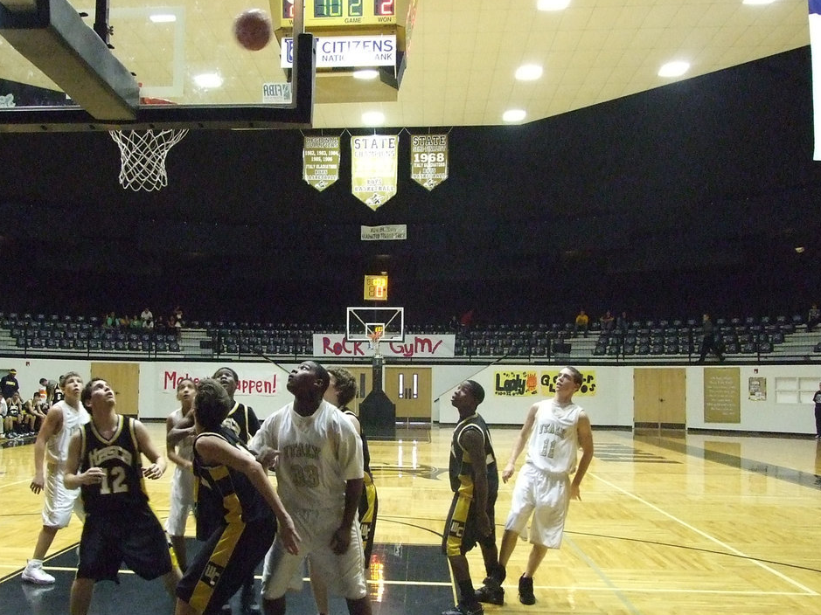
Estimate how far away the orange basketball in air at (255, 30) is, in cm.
498.0
